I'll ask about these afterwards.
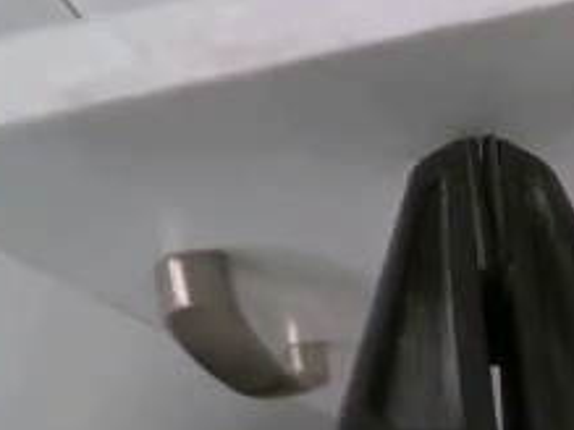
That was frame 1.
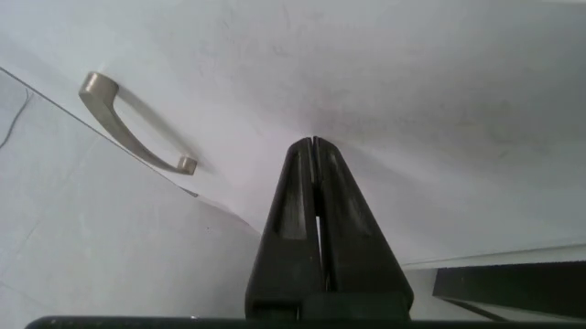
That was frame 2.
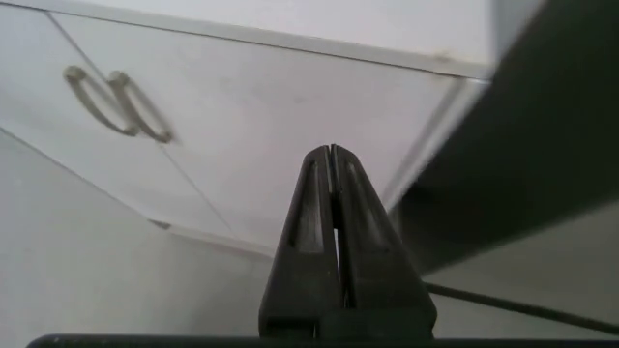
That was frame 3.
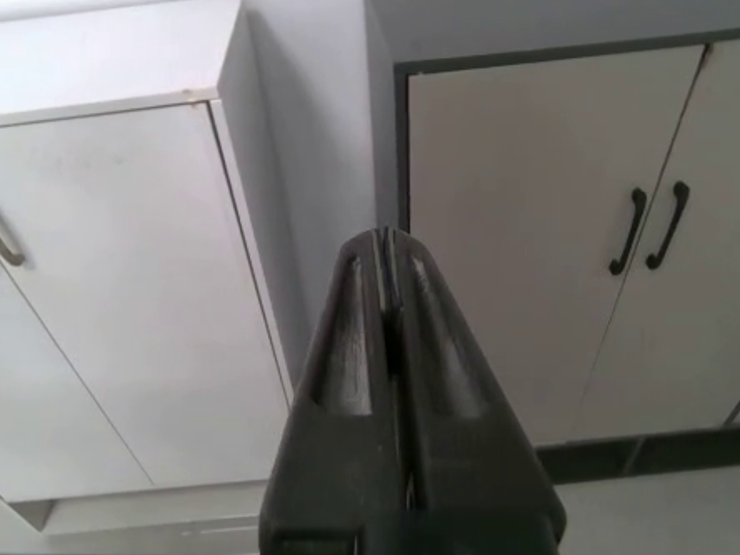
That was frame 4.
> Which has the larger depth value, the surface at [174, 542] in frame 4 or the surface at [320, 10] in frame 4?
The surface at [174, 542] in frame 4
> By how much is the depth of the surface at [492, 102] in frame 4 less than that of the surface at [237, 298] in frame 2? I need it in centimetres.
30.0 cm
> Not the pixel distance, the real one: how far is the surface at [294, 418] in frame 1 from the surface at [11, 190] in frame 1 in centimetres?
Approximately 75.8 cm
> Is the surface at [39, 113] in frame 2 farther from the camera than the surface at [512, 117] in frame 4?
Yes
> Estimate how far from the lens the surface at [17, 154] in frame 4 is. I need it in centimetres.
Approximately 45.7 cm
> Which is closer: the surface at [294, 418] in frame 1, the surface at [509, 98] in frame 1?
The surface at [509, 98] in frame 1
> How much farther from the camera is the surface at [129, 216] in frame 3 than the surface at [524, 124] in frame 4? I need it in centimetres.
45.3 cm
